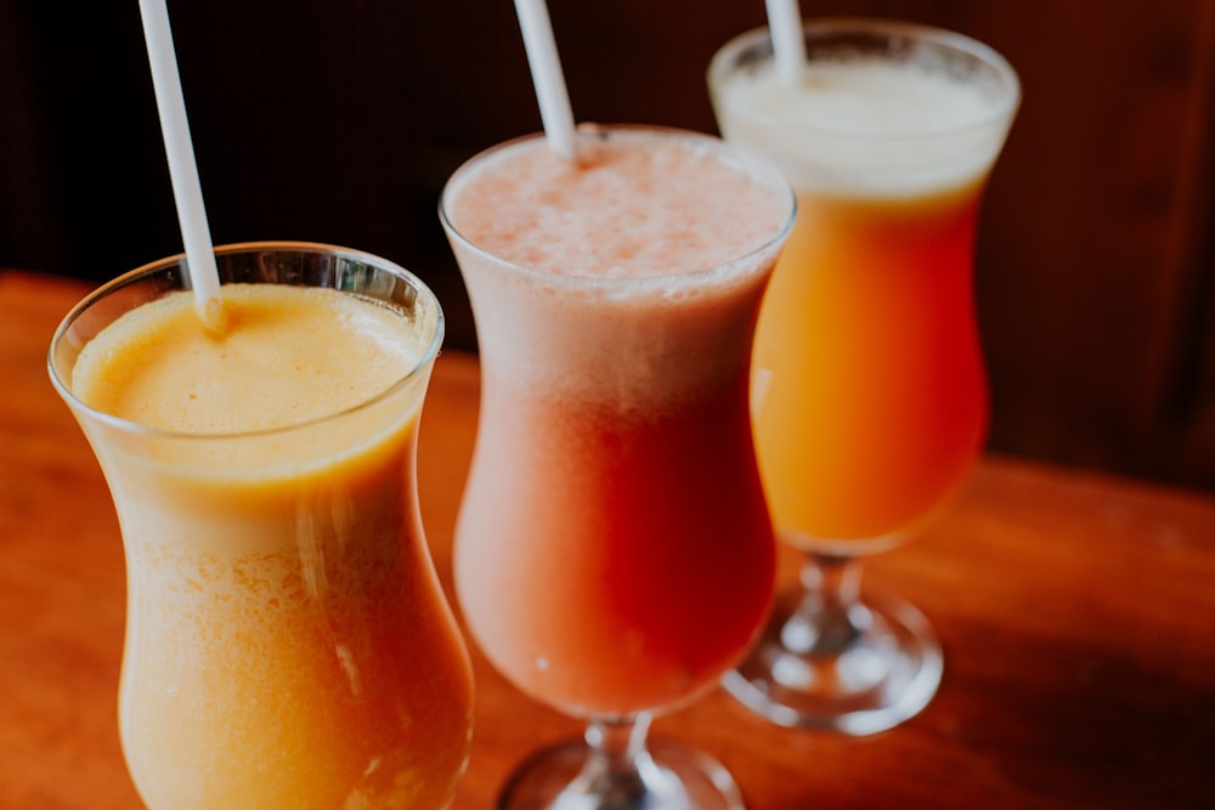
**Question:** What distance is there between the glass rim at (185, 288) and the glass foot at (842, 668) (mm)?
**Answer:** 238 mm.

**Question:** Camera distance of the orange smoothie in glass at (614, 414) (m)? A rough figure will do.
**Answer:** 0.47 m.

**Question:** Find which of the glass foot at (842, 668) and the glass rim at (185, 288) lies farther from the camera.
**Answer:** The glass foot.

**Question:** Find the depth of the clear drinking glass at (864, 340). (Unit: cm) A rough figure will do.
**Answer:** 54 cm.

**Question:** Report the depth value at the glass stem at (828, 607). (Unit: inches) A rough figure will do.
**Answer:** 24 in.

